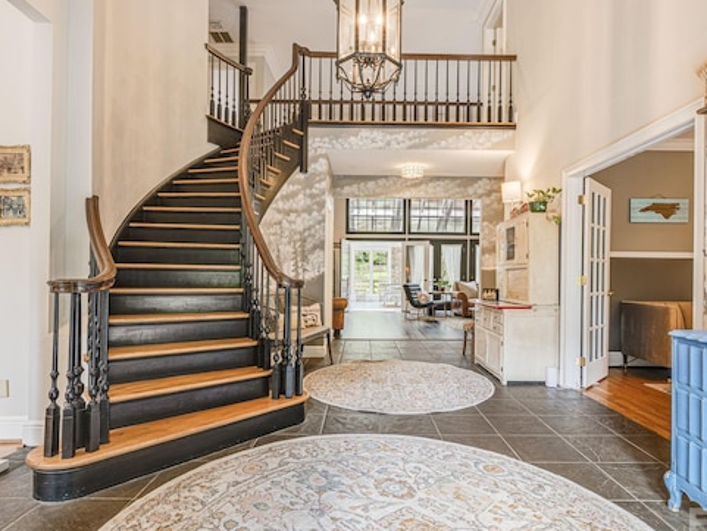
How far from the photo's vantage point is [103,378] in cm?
231

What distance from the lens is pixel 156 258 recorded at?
3971 mm

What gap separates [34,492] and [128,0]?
3.99 m

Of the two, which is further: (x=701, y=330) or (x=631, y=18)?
(x=631, y=18)

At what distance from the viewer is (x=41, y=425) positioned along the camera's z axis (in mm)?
2759

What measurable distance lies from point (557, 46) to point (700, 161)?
2598 millimetres

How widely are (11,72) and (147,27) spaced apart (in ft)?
5.90

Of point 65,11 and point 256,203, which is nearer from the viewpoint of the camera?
point 65,11

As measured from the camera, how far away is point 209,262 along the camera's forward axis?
406 cm

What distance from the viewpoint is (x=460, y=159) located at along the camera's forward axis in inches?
239

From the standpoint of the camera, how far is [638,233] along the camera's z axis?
197 inches

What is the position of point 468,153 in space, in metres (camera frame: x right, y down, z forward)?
(1.57, -1.52, 5.74)

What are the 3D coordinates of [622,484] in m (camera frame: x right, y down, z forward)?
(1.42, 1.15, 2.12)

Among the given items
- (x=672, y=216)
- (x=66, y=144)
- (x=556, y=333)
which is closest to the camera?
(x=66, y=144)

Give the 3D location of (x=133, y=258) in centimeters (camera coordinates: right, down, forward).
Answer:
(-200, -6, 394)

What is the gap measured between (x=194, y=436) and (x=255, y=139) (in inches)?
127

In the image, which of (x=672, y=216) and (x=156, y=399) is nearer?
(x=156, y=399)

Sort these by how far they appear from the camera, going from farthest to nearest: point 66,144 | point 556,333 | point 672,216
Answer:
point 672,216 > point 556,333 > point 66,144

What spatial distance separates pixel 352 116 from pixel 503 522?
5.46 m

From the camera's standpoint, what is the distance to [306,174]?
19.2ft

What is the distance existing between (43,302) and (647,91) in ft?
14.0

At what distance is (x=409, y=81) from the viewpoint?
914cm

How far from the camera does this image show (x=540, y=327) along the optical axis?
4.18 metres
